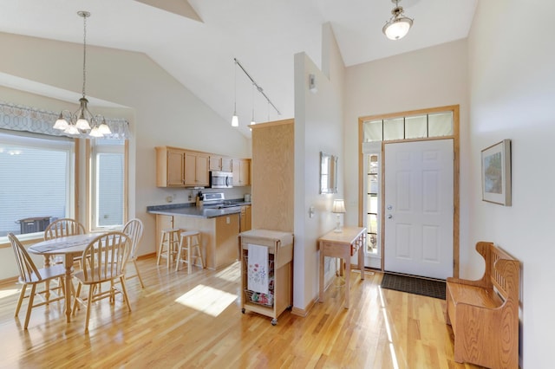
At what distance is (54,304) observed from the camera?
2.90 m

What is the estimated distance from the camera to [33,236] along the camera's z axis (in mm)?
3773

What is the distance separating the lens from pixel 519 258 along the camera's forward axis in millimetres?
1818

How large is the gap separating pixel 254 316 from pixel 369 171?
2.83 m

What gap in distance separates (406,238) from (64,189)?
5616 mm

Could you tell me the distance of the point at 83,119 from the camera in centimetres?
273

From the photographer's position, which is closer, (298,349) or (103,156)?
(298,349)

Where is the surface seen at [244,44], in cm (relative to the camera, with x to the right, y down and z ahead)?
(-52, -222, 390)

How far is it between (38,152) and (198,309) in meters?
3.57

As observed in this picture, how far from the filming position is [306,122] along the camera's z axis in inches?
105

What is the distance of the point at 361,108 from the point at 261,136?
2.02 metres

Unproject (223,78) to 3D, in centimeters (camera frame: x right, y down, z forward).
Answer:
(-108, -211, 488)

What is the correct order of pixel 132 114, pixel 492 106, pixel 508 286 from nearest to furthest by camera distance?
pixel 508 286 < pixel 492 106 < pixel 132 114

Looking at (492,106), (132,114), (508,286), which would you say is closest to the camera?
(508,286)

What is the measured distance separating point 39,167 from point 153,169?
1.62m

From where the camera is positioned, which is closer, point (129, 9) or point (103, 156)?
point (129, 9)

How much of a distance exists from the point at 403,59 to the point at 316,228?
2955mm

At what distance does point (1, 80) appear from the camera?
10.5 feet

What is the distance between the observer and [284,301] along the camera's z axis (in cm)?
268

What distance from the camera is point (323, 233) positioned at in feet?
10.7

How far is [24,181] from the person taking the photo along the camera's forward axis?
3680 millimetres

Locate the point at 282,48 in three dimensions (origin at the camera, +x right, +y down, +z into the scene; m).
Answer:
(0.07, -2.12, 3.81)

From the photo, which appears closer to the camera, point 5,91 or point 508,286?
point 508,286
